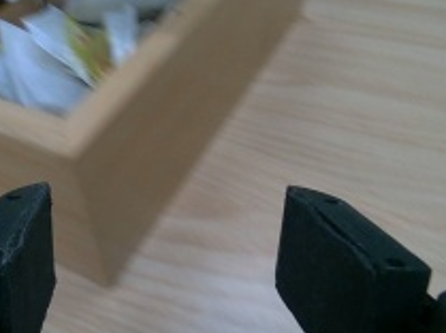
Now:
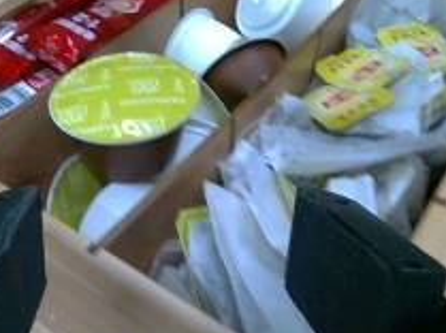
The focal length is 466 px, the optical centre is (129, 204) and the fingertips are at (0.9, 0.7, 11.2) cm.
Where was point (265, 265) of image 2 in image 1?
[44, 68]
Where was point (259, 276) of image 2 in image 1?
[36, 75]
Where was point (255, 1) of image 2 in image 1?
out of view
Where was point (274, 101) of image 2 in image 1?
out of view
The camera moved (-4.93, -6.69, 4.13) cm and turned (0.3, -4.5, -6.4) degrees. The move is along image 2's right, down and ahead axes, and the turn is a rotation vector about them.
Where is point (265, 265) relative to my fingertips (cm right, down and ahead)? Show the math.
Same point in image 1: (44, 68)
Lens distortion: small
With the camera's turn undone = (44, 68) rotated by (-0.3, 4.5, 6.4) degrees = (97, 65)
Parallax in y = 65 - 265 = -200 px
Pixels from centre = 65 - 204 = -139 px
Depth = (focal length * move down - pixels from centre * move ahead) / parallax = (466 * (-6.69) - (-139) * 4.13) / (-200) = (-3117.54 - (-574.07)) / (-200) = -2543.47 / (-200) = 12.7 cm
Right of the camera = (x - centre x) * depth / focal length = (265 - 129) * 12.7 / 466 = 3.7 cm
Down from the camera = (y - centre y) * depth / focal length = (265 - 204) * 12.7 / 466 = 1.7 cm
Offset = (right, down, depth) - fingertips = (3.7, 1.7, 12.7) - (0.9, 0.7, 11.2) = (2.8, 1.0, 1.5) cm
If I closed now, would that point be between the fingertips? maybe
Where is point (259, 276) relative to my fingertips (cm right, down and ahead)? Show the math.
Same point in image 1: (36, 75)
Lens distortion: small
With the camera's turn undone = (36, 75) rotated by (-0.3, 4.5, 6.4) degrees = (88, 72)
Parallax in y = 72 - 276 = -204 px
Pixels from centre = 72 - 204 = -132 px
Depth = (focal length * move down - pixels from centre * move ahead) / parallax = (466 * (-6.69) - (-132) * 4.13) / (-204) = (-3117.54 - (-545.16)) / (-204) = -2572.38 / (-204) = 12.6 cm
Right of the camera = (x - centre x) * depth / focal length = (259 - 129) * 12.6 / 466 = 3.5 cm
Down from the camera = (y - centre y) * depth / focal length = (276 - 204) * 12.6 / 466 = 1.9 cm
Offset = (right, down, depth) - fingertips = (3.5, 1.9, 12.6) - (0.9, 0.7, 11.2) = (2.6, 1.2, 1.4) cm
If I closed now, would that point be between the fingertips? maybe
